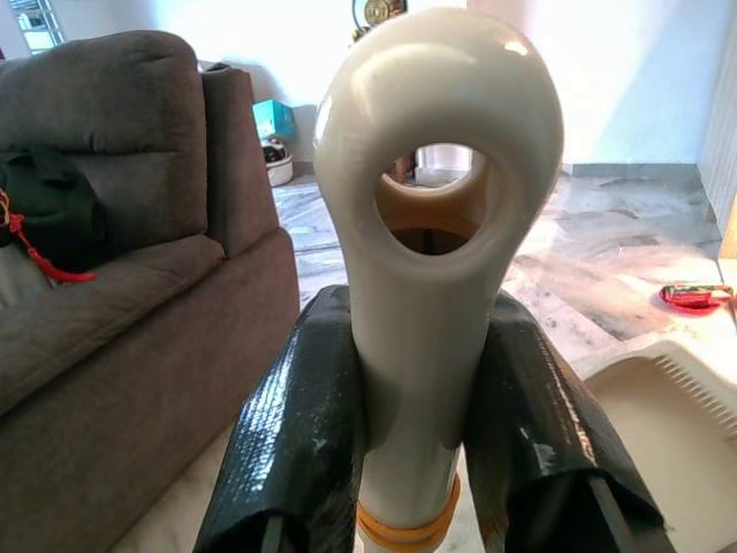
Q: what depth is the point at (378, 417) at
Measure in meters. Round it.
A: 0.08
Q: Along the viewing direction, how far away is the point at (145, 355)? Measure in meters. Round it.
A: 0.81
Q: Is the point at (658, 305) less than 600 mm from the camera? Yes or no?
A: no
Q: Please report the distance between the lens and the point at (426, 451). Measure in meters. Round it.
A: 0.08
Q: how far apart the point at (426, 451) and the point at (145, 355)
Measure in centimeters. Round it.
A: 84
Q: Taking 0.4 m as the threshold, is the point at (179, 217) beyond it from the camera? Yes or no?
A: yes
